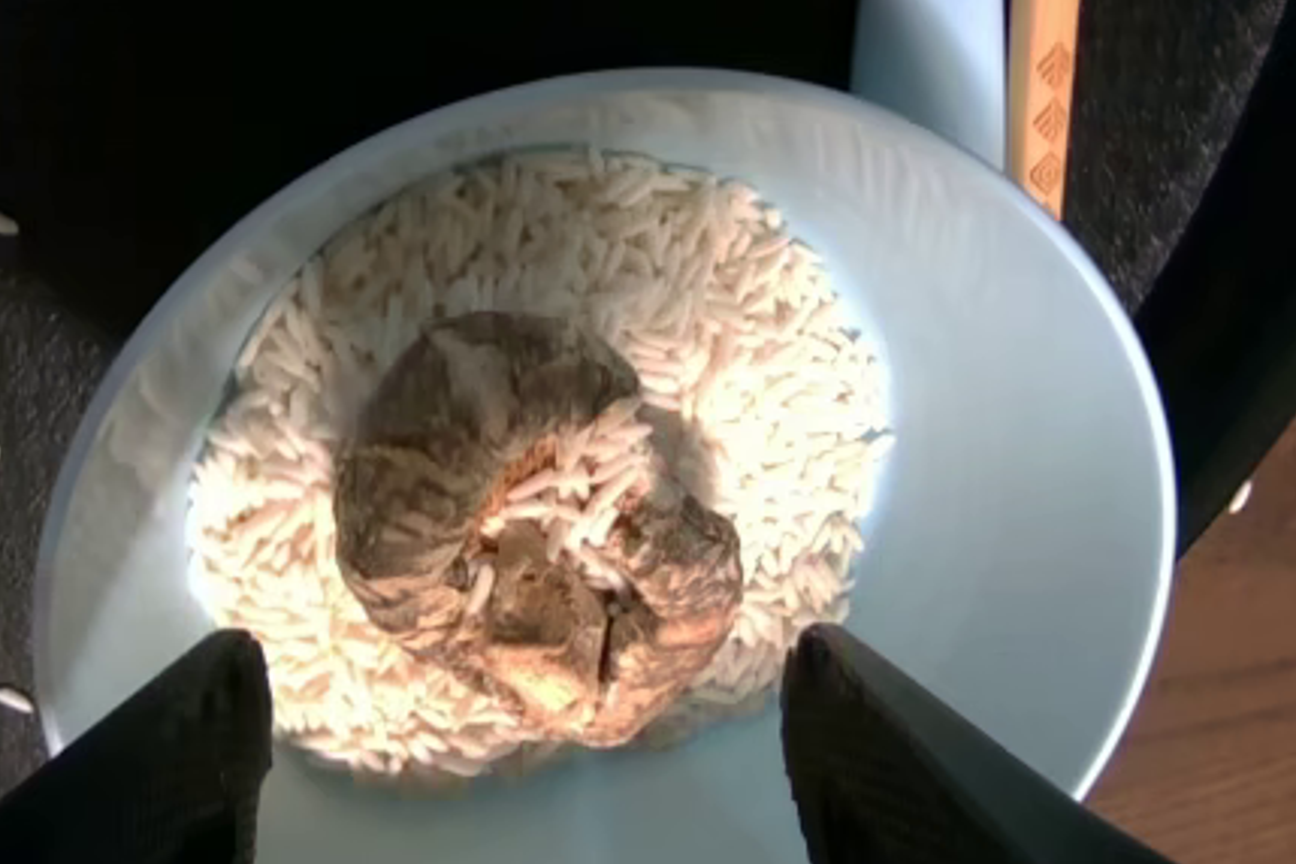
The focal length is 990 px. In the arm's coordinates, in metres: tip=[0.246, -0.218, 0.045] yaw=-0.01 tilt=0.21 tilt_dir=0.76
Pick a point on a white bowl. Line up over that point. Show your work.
White bowl: pixel (1010, 599)
Spot straight below the gripper: (471, 455)
Gap right in the picture ≈ 0.066 m
Gap up in the picture ≈ -0.009 m
Picture right, in the arm's axes = (cos(yaw), sin(yaw)) = (cos(-0.01), sin(-0.01)) = (1.000, -0.010)
Picture up, in the arm's axes = (-sin(yaw), cos(yaw)) = (0.010, 1.000)
Move = gap right · picture right + gap up · picture up = 0.066 · (1.000, -0.010) + (-0.009) · (0.010, 1.000) = (0.066, -0.010) m
Goal = tip + move = (0.246, -0.218) + (0.066, -0.010) = (0.312, -0.228) m
Distance to move = √(0.066² + (-0.010)²) = 0.067 m
Lined up already (within 0.02 m)? 0.067 ≥ 0.02, so no
